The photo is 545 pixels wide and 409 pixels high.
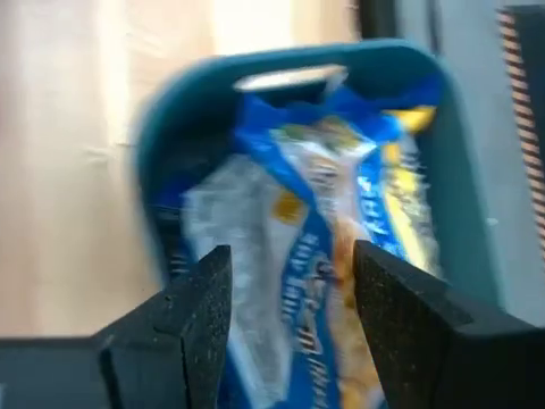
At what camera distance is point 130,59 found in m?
0.17

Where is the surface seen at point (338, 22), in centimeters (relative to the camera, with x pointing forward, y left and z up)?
(22.8, -4.0, 11.2)

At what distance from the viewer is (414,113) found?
0.16 meters

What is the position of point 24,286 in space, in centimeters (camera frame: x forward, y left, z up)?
(14.1, 9.9, -3.3)

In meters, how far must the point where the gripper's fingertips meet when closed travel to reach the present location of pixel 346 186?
0.03

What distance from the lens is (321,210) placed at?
0.12 metres

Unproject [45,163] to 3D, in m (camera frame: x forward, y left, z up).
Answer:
(0.147, 0.094, 0.017)

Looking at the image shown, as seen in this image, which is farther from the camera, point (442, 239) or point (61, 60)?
point (442, 239)

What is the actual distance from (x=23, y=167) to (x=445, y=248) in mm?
200

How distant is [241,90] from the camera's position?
0.438 ft

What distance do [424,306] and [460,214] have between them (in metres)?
0.13

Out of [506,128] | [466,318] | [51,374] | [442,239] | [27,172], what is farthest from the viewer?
[506,128]

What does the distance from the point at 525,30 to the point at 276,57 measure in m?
2.25

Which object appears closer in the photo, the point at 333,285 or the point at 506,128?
the point at 333,285

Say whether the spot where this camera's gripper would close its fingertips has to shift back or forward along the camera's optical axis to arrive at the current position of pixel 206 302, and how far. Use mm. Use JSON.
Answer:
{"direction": "back", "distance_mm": 38}

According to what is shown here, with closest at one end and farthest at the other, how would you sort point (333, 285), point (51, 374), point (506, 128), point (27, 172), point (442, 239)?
point (51, 374), point (333, 285), point (27, 172), point (442, 239), point (506, 128)

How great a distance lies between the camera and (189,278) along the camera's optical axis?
0.262 ft

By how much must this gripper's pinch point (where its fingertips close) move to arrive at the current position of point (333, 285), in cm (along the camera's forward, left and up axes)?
(1.1, -1.5, -0.7)

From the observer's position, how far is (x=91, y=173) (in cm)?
15.5

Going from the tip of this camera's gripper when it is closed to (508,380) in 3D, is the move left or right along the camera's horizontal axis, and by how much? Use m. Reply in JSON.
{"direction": "right", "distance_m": 0.027}

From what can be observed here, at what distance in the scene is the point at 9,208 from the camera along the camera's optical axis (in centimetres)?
14.0

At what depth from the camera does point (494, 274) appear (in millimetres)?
178

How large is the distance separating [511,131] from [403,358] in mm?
2045

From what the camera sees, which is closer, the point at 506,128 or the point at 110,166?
the point at 110,166

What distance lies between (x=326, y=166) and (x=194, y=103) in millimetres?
52

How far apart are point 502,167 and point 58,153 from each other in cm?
194.6

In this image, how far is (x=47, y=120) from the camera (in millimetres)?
148
